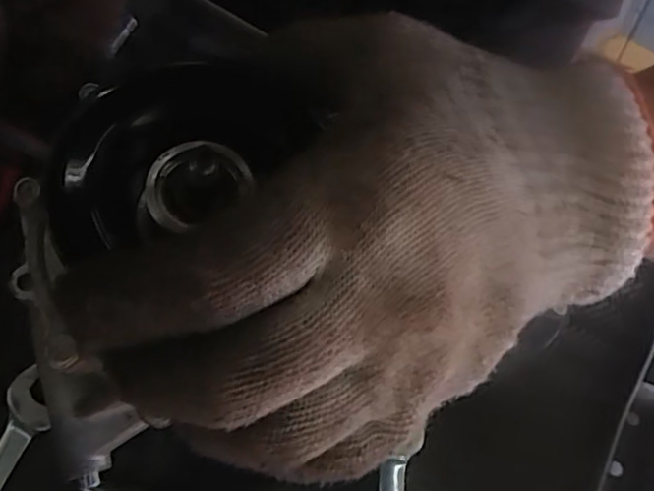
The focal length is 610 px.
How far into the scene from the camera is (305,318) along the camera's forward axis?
0.145 meters

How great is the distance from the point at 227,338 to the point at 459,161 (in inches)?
2.81

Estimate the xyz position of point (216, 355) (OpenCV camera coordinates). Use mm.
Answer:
(-26, 25, 140)

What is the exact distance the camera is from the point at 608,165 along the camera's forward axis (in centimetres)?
17.5

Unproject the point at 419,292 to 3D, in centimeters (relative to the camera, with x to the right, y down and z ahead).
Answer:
(2.1, 1.1, 15.0)

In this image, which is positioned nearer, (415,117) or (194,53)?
(415,117)

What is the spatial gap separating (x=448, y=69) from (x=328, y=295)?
79 mm

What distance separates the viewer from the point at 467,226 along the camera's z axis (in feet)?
0.508

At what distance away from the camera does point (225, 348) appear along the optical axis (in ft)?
0.462

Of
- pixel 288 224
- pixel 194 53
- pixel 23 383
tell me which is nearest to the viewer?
pixel 288 224

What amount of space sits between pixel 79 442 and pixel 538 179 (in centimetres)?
19.7

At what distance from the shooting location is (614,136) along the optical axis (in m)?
0.175

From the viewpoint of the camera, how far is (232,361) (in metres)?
0.140

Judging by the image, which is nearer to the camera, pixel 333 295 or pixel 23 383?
pixel 333 295

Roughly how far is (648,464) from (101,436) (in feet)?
1.191

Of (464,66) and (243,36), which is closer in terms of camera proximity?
(464,66)

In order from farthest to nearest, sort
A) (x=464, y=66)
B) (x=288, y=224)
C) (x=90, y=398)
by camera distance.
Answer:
(x=90, y=398) > (x=464, y=66) > (x=288, y=224)

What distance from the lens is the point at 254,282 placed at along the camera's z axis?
0.139 meters

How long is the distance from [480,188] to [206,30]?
1.059 ft

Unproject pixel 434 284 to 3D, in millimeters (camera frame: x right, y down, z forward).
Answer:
(24, 9, 151)

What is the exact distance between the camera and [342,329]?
0.481 feet

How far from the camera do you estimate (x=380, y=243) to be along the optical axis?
0.473 ft
